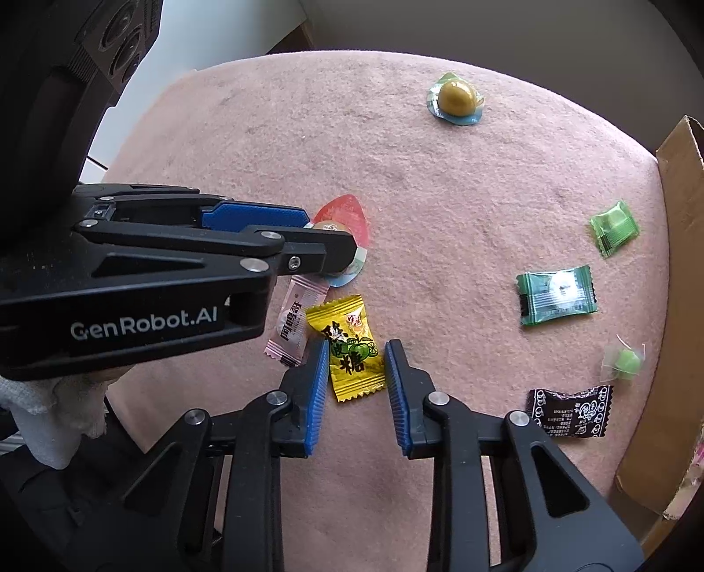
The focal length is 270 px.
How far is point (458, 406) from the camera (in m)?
0.07
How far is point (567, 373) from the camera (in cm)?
10.0
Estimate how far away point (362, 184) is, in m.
0.15
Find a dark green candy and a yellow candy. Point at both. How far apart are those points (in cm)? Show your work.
Dark green candy: pixel (557, 295), depth ≈ 10.6 cm
Yellow candy: pixel (350, 348), depth ≈ 12.0 cm
Difference across the image ≈ 10.5 cm
Depth difference = 12.0 - 10.6 = 1.4 cm
Total distance = sqrt(difference across the image^2 + depth difference^2) = sqrt(10.5^2 + 1.4^2) = 10.6 cm
